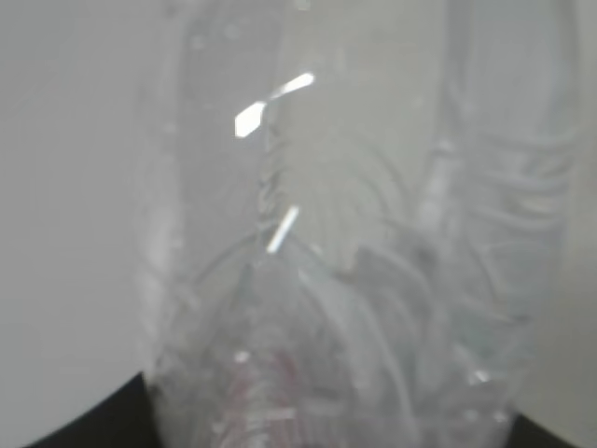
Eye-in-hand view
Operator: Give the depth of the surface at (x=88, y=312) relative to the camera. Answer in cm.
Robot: around 31.5 centimetres
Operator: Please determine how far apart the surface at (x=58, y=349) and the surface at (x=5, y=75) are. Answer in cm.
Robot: around 19.5 centimetres
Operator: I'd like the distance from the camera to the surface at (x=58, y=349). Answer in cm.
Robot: around 31.5 centimetres
